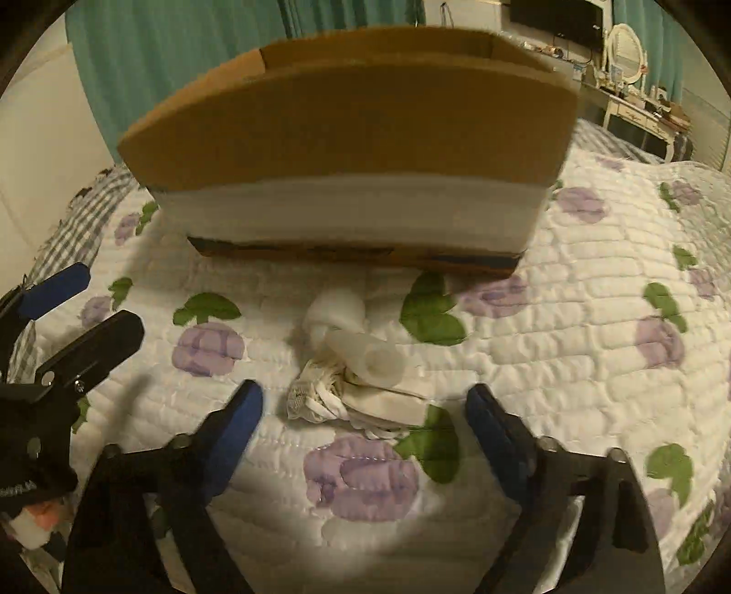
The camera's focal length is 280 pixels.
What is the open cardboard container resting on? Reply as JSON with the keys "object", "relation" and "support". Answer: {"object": "cardboard box", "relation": "on", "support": "floral quilt"}
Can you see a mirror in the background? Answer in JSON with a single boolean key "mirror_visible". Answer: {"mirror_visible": true}
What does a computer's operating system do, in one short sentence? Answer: It manages the computer's hardware and lets other programs run on it.
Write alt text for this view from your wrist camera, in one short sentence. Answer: Gripper fingers reach toward a small pile of whitish items in front of an open box on a floral quilted bed.
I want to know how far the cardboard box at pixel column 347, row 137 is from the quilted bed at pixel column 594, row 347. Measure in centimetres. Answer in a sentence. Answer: The cardboard box at pixel column 347, row 137 and the quilted bed at pixel column 594, row 347 sit about 14.5 centimetres from each other.
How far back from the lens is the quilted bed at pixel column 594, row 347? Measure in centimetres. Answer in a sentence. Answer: Measured from the camera, the quilted bed at pixel column 594, row 347 is 10.5 centimetres away.
